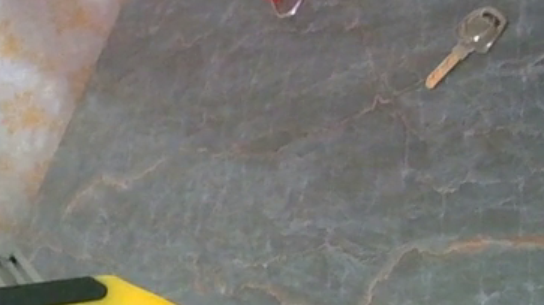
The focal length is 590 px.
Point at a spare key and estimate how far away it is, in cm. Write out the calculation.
Position in the image: (465, 45)
Edges: (432, 89), (496, 9)
Apparent size = sqrt((496 - 432)**2 + (89 - 9)**2) = 102 px
Physical size ~ 5.2 cm
Distance from the camera = focal length * physical size / apparent size = 590 * 5.2 / 102 = 30.1 cm
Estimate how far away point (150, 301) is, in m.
0.139
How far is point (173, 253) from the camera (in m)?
0.441
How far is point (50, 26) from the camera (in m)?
0.741
